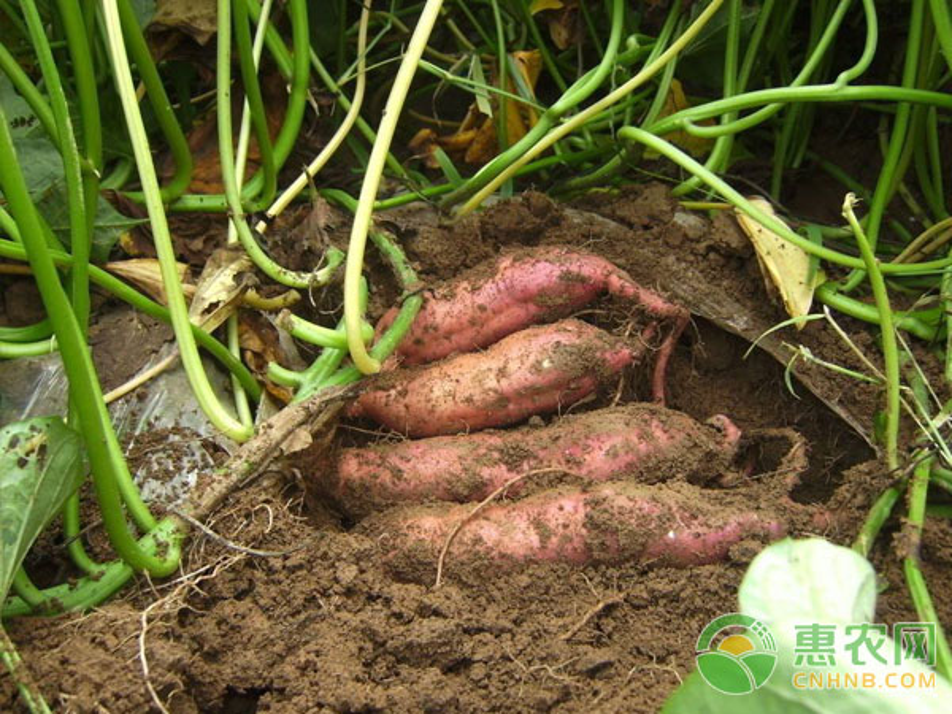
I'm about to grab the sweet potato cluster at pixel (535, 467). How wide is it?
19.9 cm
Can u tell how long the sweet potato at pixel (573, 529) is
17.7 cm
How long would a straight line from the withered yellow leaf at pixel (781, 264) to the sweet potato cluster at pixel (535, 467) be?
15.5 cm
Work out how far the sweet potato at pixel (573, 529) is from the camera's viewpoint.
54.9 cm
